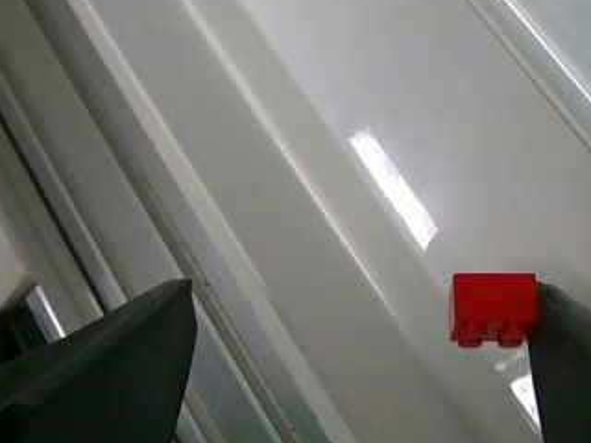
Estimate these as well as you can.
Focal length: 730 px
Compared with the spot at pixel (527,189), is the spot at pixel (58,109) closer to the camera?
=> No
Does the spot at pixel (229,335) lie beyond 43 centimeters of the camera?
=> No
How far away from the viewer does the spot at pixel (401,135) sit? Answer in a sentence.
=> The spot at pixel (401,135) is at a depth of 19.1 centimeters.
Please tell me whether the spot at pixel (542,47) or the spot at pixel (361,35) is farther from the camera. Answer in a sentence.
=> Of the spot at pixel (542,47) and the spot at pixel (361,35), the camera is farther from the spot at pixel (361,35).
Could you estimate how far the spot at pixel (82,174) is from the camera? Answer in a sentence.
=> In camera coordinates, the spot at pixel (82,174) has a depth of 28.8 centimeters.
